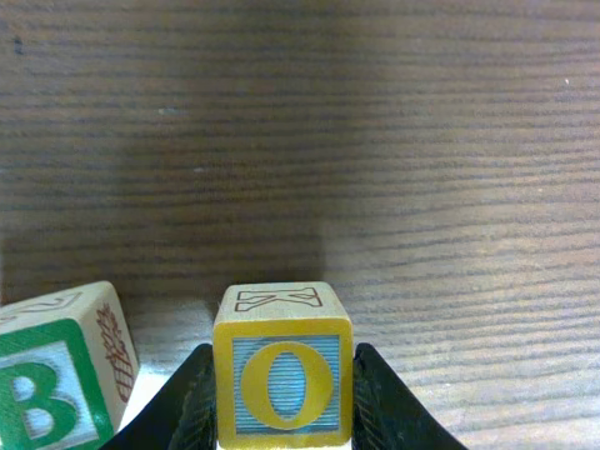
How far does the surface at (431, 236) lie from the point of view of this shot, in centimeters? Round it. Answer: Approximately 13 centimeters.
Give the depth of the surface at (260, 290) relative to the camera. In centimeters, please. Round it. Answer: Approximately 11 centimeters.
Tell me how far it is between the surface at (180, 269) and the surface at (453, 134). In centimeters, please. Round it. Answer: Approximately 9 centimeters.
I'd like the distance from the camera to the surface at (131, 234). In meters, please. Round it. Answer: Approximately 0.11 meters.
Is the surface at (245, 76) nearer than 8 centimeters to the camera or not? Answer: Nope.
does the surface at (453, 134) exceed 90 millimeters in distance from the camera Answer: Yep.
